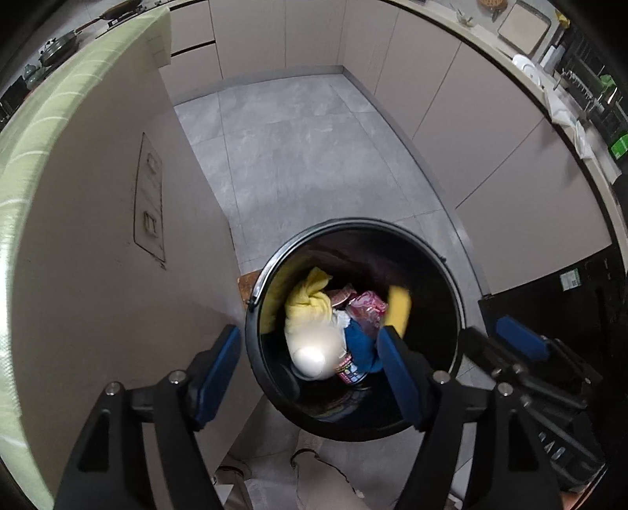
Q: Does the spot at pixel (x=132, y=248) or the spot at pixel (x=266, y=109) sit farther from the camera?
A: The spot at pixel (x=266, y=109).
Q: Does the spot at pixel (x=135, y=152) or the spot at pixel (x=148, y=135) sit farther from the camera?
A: The spot at pixel (x=148, y=135).
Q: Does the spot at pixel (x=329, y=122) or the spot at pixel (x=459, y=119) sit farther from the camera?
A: The spot at pixel (x=329, y=122).
